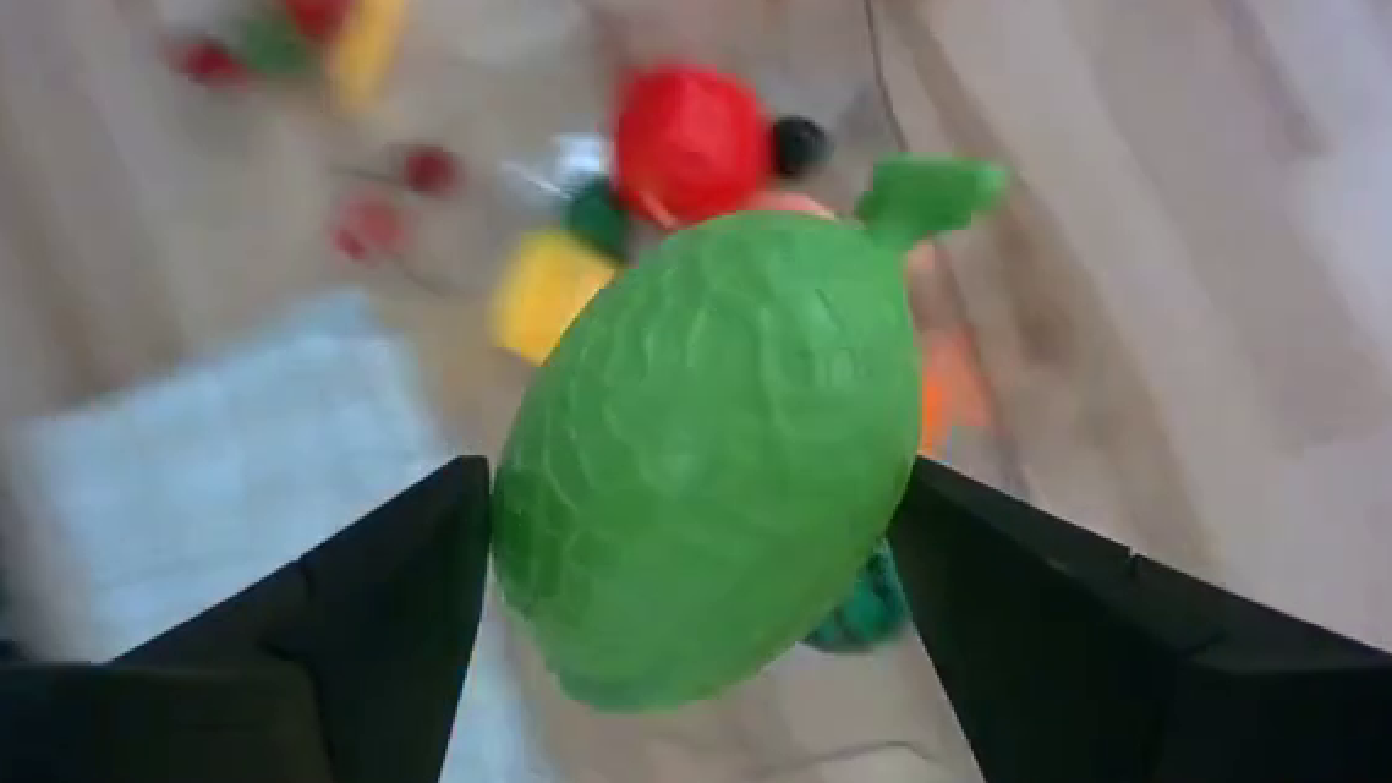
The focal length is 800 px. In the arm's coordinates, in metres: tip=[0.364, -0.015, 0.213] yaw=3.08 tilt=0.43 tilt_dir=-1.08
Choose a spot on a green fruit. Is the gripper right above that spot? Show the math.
Green fruit: pixel (708, 485)
Where the gripper would land: (711, 490)
Error right in the picture ≈ 0.003 m
Error up in the picture ≈ 0.005 m
Picture right, in the arm's axes = (cos(yaw), sin(yaw)) = (cos(3.08), sin(3.08)) = (-0.998, 0.062)
Picture up, in the arm's axes = (-sin(yaw), cos(yaw)) = (-0.062, -0.998)
Move = error right × picture right + error up × picture up = 0.003 × (-0.998, 0.062) + 0.005 × (-0.062, -0.998) = (-0.003, -0.005) m
Goal = tip + move = (0.364, -0.015) + (-0.003, -0.005) = (0.361, -0.020) m
Distance to move = √((-0.003)² + (-0.005)²) = 0.006 m
Lined up (within 0.02 m)? 0.006 < 0.02, so yes
